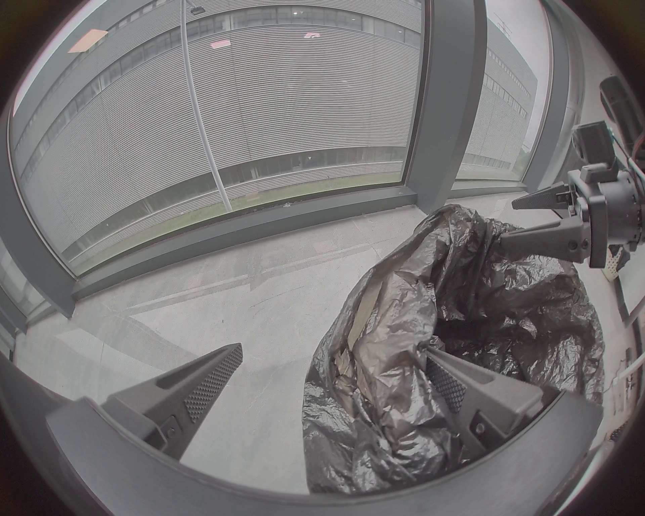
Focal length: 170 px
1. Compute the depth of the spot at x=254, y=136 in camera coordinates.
The spot at x=254, y=136 sits about 34.3 centimetres away.
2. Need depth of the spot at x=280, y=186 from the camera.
The camera is 45.6 centimetres from the spot at x=280, y=186.
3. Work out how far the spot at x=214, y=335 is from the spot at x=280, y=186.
Straight line: 39.7 centimetres.
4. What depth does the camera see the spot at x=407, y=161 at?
Around 49.6 centimetres.
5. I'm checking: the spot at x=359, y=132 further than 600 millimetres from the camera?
No
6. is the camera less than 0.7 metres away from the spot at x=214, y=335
Yes
